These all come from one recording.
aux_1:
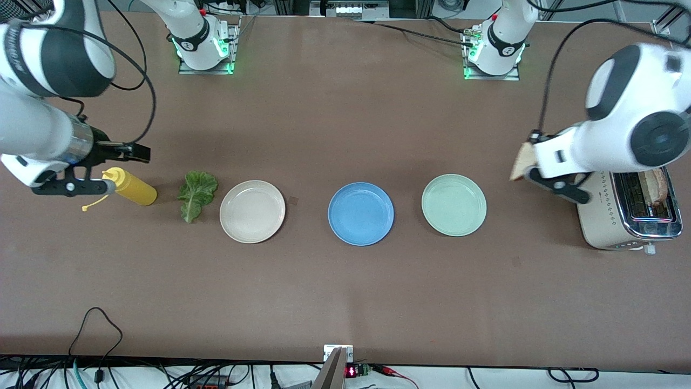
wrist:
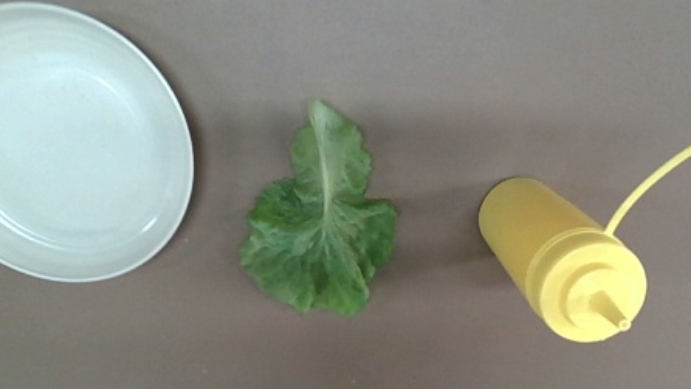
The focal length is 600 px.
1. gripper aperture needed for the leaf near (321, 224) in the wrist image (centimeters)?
10.9cm
